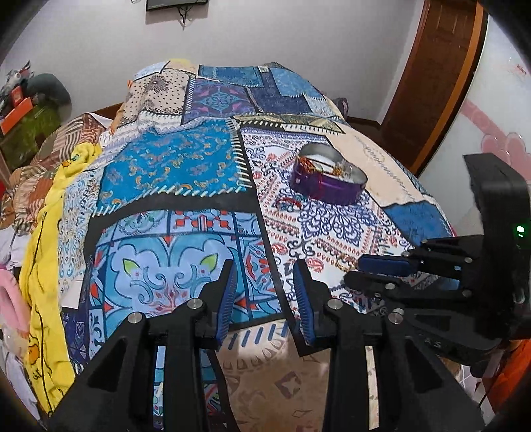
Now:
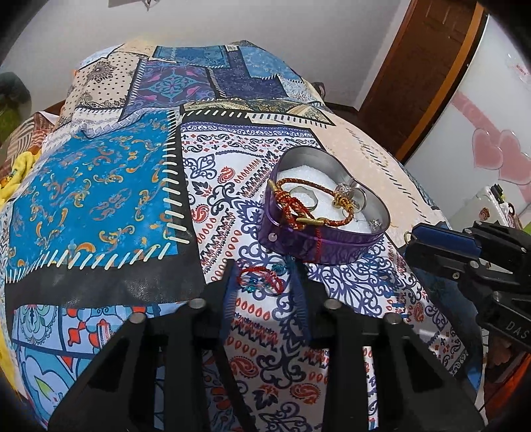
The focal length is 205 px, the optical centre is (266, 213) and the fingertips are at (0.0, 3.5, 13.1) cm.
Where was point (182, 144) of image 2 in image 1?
[243, 140]
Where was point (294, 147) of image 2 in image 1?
[311, 142]
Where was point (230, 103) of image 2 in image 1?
[269, 117]
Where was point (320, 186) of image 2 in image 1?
[325, 163]
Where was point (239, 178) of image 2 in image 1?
[279, 158]
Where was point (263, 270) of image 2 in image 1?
[292, 199]
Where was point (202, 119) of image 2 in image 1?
[253, 126]
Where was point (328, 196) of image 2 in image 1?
[329, 168]
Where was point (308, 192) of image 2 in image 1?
[317, 165]
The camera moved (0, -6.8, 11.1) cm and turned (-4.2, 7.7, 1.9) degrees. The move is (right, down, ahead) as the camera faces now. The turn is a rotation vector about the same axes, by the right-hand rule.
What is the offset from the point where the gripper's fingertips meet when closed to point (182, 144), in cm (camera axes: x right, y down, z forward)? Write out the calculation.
Same point in image 1: (243, 140)
Lens distortion: too large to triangulate
Depth by eye: about 17.1 cm
Right of the camera: about -7.8 cm
Down from the camera: about -6.5 cm
From the fingertips = (right, down, depth) - fingertips = (-7.8, -6.5, 17.1) - (0.0, 3.5, 13.1) = (-7.8, -10.0, 4.0) cm
Between the fingers? no
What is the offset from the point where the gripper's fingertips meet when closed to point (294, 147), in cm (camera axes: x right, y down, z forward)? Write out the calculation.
Same point in image 1: (311, 142)
Lens distortion: too large to triangulate
Depth by eye: about 16.5 cm
Right of the camera: about 2.4 cm
Down from the camera: about -5.6 cm
From the fingertips = (right, down, depth) - fingertips = (2.4, -5.6, 16.5) - (0.0, 3.5, 13.1) = (2.4, -9.1, 3.4) cm
Between the fingers? no
